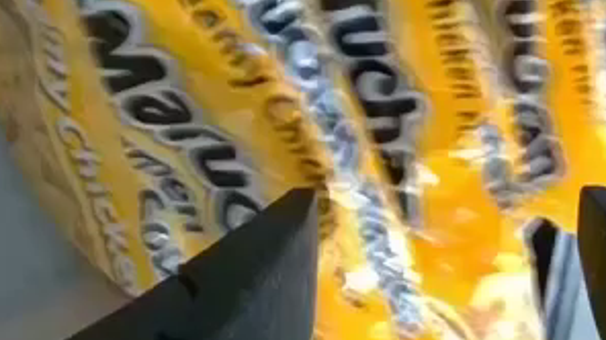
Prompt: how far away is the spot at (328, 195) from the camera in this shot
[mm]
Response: 119 mm

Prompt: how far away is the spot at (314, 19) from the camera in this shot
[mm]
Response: 109 mm

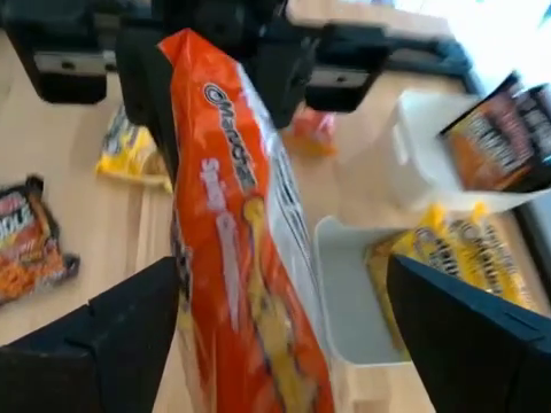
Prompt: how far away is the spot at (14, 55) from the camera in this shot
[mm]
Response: 470 mm

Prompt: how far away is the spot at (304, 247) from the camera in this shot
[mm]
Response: 102 mm

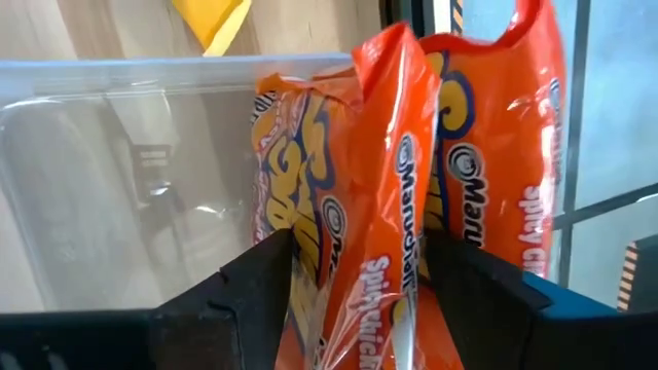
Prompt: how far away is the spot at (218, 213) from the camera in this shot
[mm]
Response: 173 mm

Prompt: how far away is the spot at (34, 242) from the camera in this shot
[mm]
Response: 148 mm

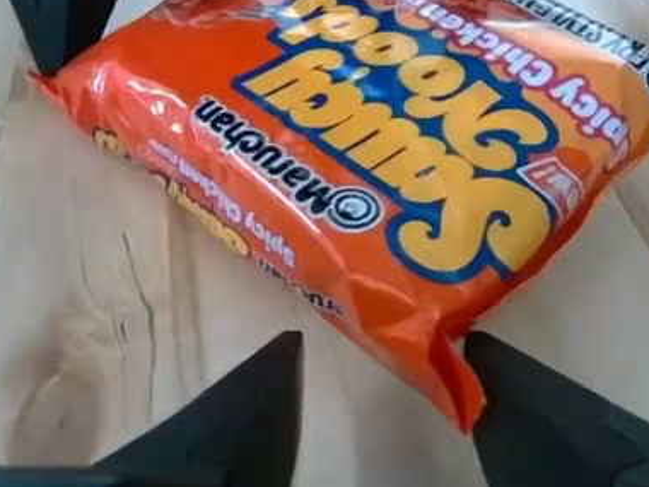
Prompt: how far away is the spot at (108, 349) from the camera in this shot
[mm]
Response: 121 mm

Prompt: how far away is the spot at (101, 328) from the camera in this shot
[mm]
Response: 123 mm

